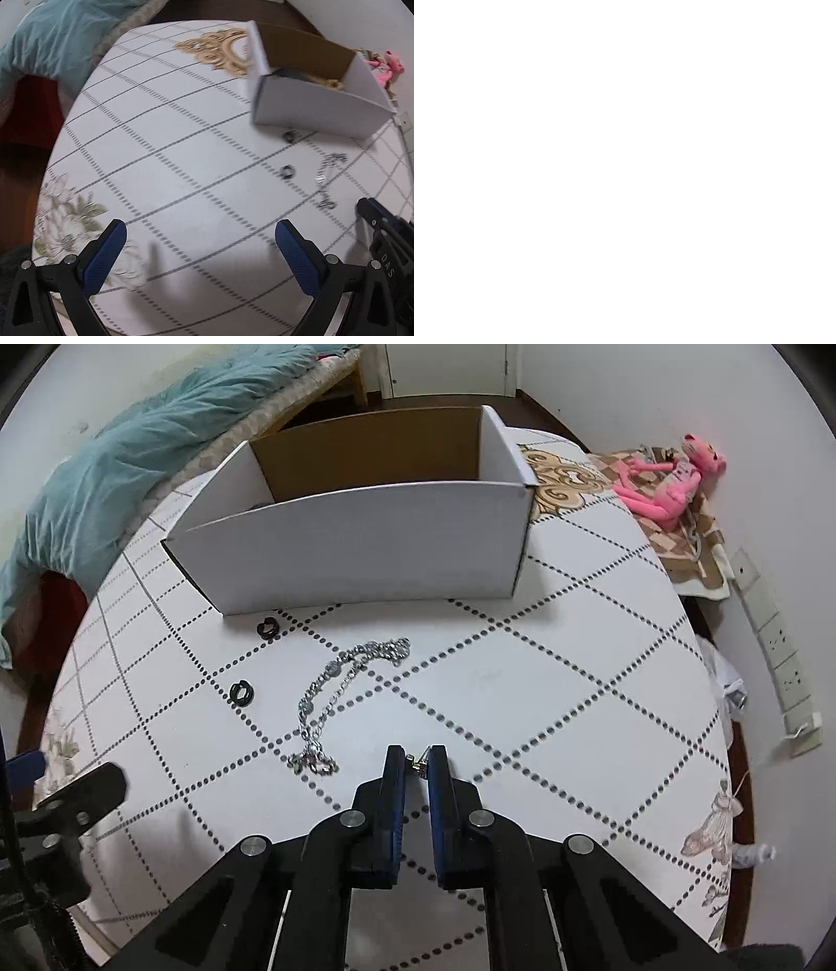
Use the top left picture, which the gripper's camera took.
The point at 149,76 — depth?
In camera coordinates, the point at 149,76 has a depth of 22.7 centimeters.

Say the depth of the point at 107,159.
From the lens, the point at 107,159 is about 18.0 centimeters away.

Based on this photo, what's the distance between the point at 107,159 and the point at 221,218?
The segment joining the point at 107,159 and the point at 221,218 has a length of 13.6 centimeters.

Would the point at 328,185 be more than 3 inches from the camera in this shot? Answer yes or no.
Yes.

